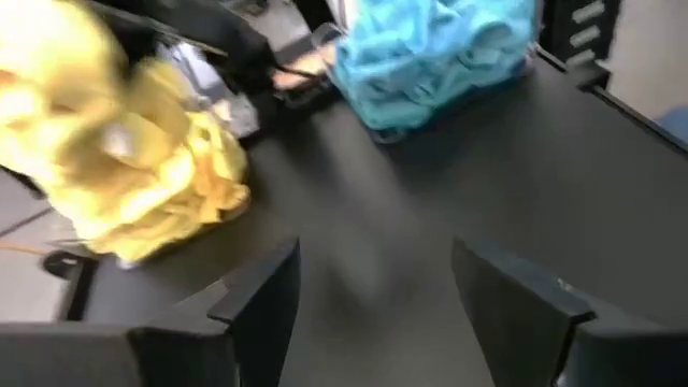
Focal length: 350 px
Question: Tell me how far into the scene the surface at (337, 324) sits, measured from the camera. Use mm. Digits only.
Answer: 339

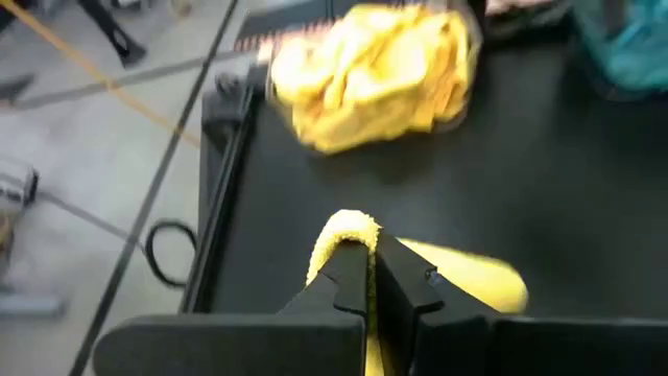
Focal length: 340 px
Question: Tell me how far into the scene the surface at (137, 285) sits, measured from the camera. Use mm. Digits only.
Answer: 1479

